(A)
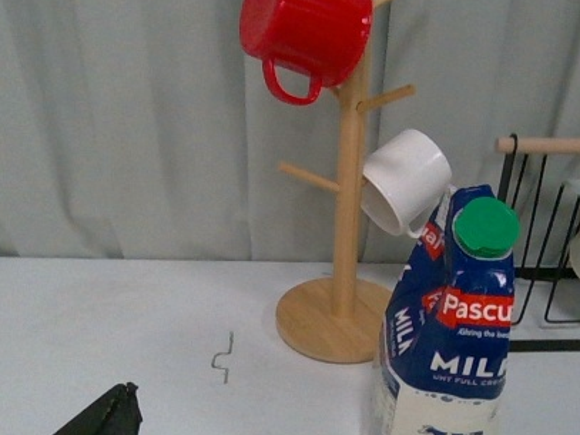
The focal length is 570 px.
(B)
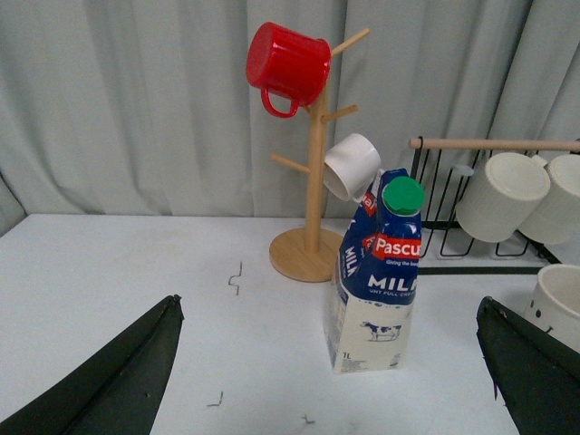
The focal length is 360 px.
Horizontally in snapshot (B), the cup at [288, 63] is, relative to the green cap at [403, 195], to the left.
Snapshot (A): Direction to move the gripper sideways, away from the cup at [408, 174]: left.
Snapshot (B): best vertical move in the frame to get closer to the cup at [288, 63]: up
